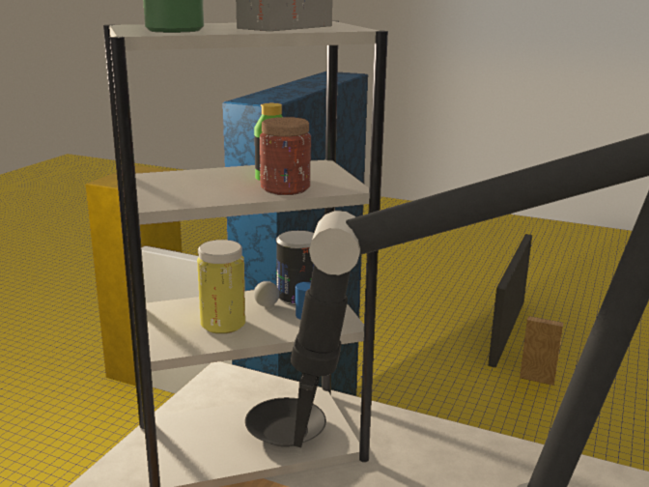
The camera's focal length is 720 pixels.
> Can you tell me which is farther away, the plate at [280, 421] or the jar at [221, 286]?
plate
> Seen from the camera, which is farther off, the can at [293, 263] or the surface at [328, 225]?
can at [293, 263]
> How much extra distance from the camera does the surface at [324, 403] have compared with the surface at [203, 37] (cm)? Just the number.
44
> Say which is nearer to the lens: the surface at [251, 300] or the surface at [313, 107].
surface at [251, 300]
